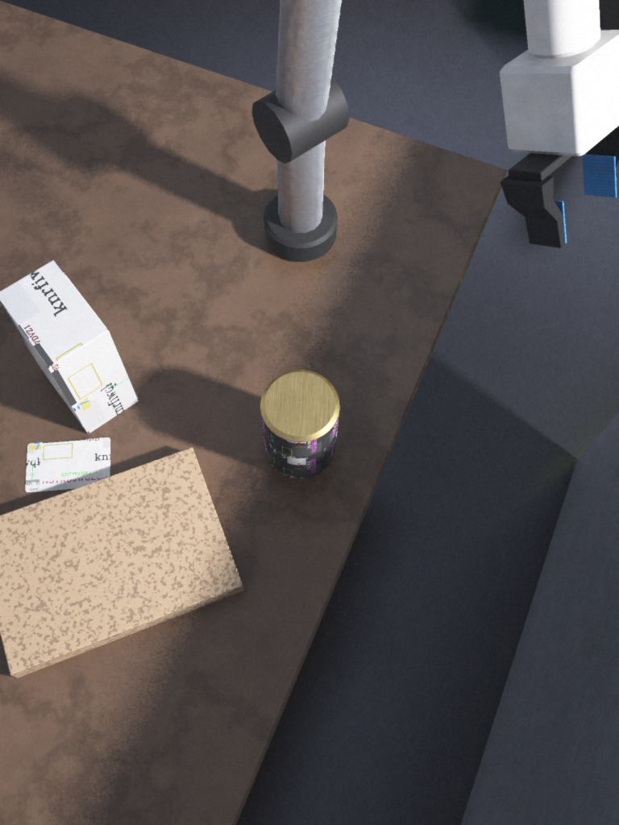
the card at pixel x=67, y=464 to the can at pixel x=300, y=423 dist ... 265 millimeters
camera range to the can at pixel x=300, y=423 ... 781 millimeters
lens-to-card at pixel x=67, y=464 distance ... 879 millimeters
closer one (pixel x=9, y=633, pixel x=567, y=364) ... pixel x=9, y=633
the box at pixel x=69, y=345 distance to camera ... 762 millimeters
